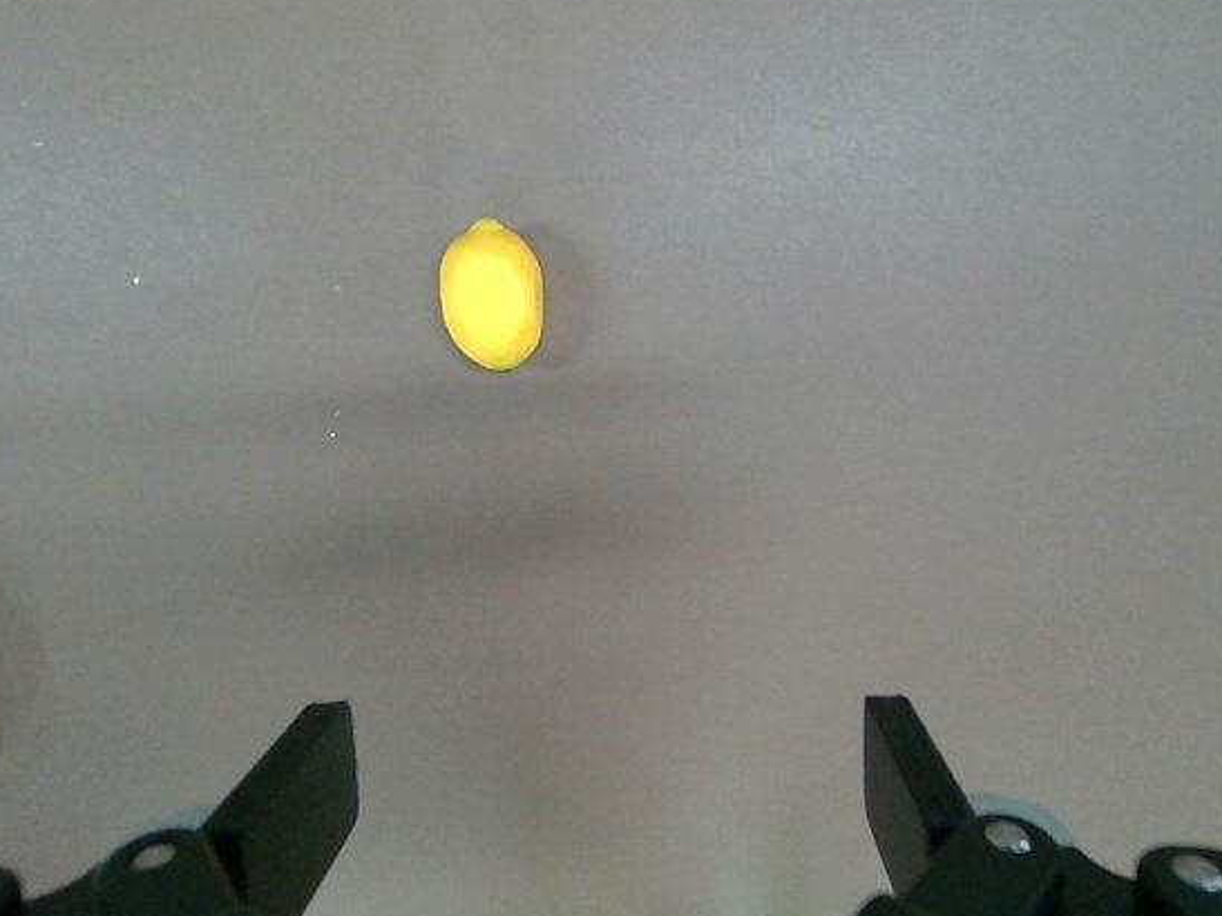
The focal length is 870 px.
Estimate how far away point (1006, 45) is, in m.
0.524
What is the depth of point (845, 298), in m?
0.554
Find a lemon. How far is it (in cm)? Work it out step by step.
Location: (490, 273)
Edge pixels: (491, 217), (491, 369)
Size in pixels = 369 − 217 = 152 px
Real size ≈ 9.1 cm
Depth = focal length × real size / size in pixels = 870 × 9.1 / 152 = 52.1 cm
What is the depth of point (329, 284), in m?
0.559
